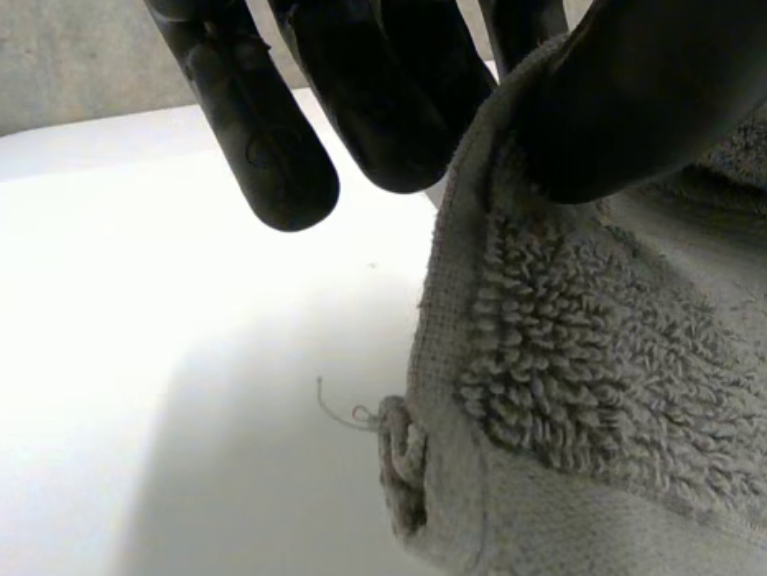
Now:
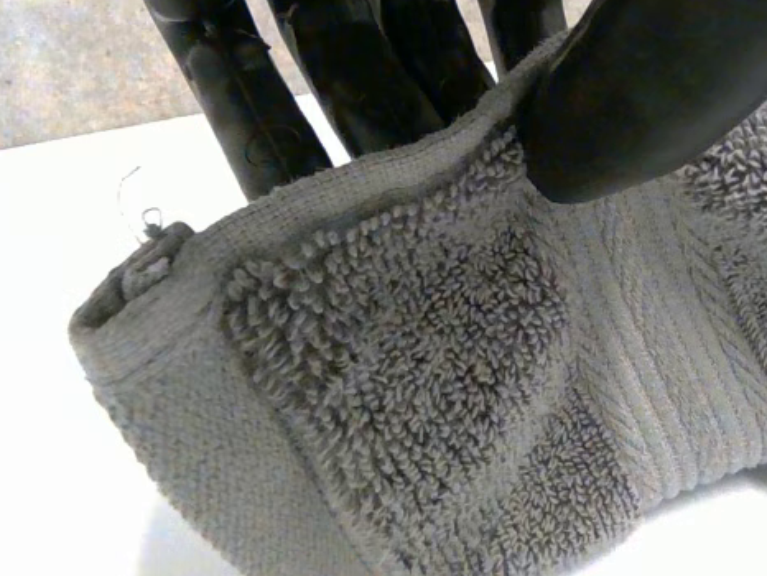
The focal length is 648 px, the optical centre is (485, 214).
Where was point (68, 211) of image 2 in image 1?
[154, 185]
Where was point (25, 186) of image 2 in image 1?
[110, 158]
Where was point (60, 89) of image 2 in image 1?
[140, 63]
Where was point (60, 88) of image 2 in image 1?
[140, 62]
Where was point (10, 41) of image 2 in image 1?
[97, 16]
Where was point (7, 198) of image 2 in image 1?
[94, 169]
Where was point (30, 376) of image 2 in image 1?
[136, 348]
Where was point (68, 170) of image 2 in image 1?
[149, 144]
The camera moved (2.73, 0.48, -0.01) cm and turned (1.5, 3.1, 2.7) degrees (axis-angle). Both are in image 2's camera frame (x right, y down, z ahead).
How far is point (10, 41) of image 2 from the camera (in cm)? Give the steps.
In image 1: (97, 16)
Lens distortion: small
Corrected for the turn = (97, 16) rotated by (-1.5, -3.1, -2.7) degrees = (42, 48)
Parallax in x = 42 − 10 = 32 px
Pixels from centre = 42 − 485 = -443 px
Depth = (focal length × move right − pixels from centre × move ahead) / parallax = (648 × 2.73 − (-443) × (-0.01)) / 32 = (1769.04 − 4.43) / 32 = 1764.61 / 32 = 55.1 cm
